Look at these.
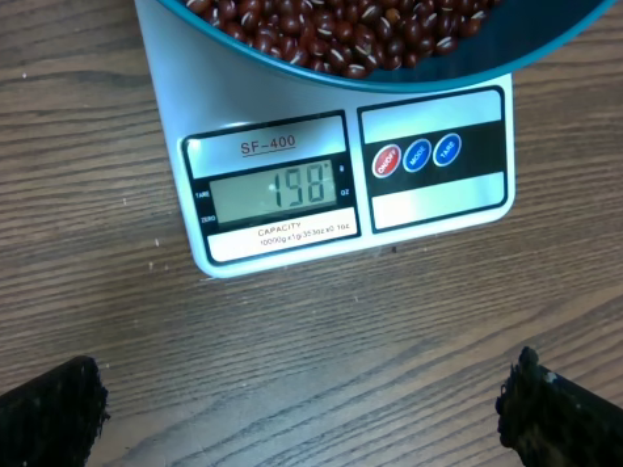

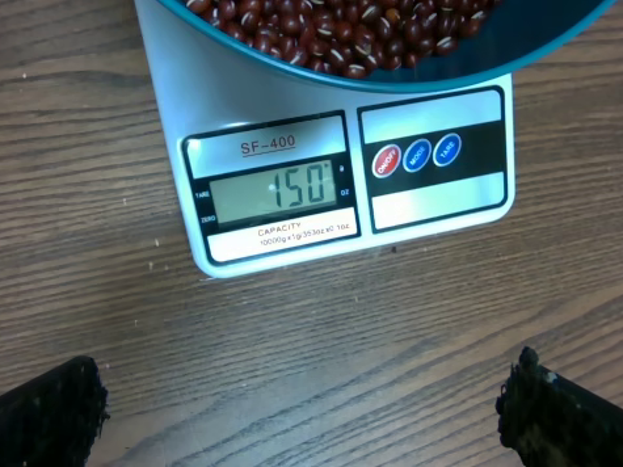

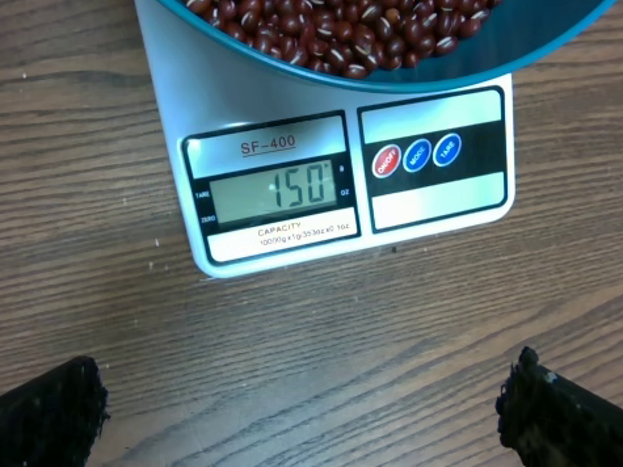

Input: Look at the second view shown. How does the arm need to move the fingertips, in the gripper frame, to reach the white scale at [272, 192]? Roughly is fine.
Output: 1 inch left, 0 inches up, 4 inches forward
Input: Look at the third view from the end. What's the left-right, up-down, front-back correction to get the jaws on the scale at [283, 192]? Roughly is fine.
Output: 0 inches left, 0 inches up, 4 inches forward
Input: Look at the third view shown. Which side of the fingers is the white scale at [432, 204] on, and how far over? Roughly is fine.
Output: 2 inches right
